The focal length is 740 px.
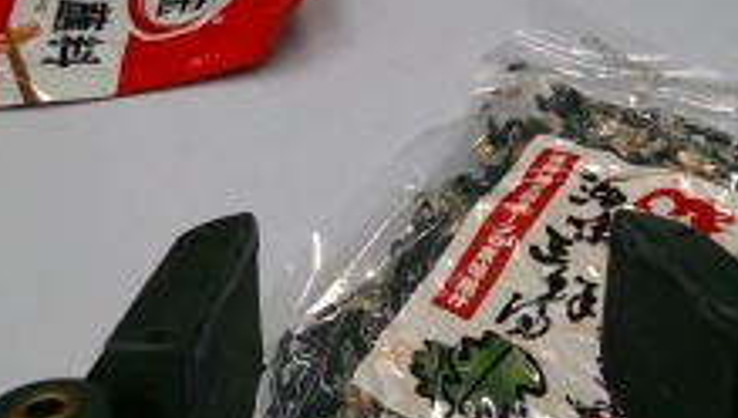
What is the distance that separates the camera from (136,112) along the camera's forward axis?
0.324m

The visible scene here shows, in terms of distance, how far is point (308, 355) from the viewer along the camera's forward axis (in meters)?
0.208

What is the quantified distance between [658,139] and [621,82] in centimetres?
4.0

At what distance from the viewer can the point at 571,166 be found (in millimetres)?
249

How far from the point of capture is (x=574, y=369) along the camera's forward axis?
7.76 inches

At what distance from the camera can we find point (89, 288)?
25.9cm

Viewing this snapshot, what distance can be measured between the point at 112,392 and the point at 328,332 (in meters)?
0.145

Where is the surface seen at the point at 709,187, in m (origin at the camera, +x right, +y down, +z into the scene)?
(0.110, -0.007, 0.235)

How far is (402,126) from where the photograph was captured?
29.6cm

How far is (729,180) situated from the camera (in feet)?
0.775

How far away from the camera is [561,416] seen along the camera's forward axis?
0.620 ft

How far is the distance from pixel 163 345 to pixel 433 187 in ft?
0.619

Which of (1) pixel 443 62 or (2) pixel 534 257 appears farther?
(1) pixel 443 62

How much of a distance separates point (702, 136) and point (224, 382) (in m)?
0.224

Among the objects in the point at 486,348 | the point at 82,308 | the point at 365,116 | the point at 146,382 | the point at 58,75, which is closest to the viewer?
the point at 146,382

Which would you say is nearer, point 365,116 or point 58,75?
point 365,116

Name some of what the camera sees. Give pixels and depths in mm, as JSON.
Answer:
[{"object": "bag", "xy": [540, 396], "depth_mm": 193}]

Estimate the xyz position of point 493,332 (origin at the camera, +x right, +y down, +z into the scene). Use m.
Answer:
(0.035, 0.035, 0.207)
